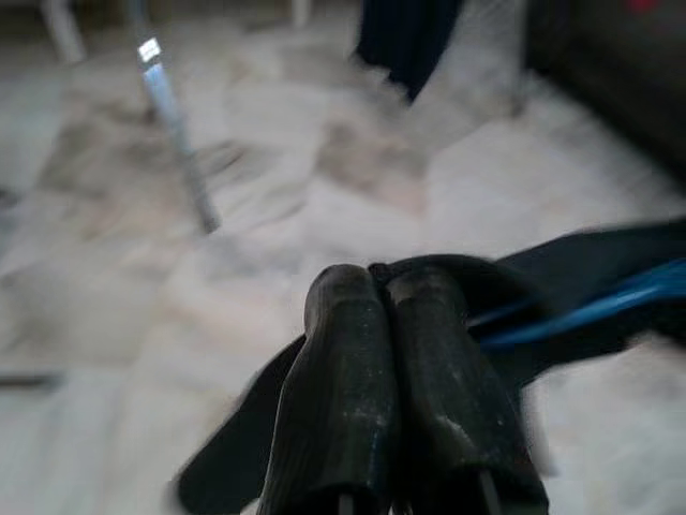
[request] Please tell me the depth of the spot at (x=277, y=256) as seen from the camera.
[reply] about 93.2 cm
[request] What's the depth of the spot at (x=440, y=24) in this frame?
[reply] about 100.8 cm
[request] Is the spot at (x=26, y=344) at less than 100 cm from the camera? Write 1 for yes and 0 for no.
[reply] 1
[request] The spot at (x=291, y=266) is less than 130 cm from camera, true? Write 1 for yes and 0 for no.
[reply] 1
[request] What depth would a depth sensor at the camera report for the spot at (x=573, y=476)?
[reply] about 78.9 cm
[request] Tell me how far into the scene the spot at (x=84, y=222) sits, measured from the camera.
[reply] about 90.0 cm
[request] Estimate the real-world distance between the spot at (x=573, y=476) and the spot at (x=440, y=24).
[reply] about 100.0 cm
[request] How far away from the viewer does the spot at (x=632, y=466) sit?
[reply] about 81.3 cm
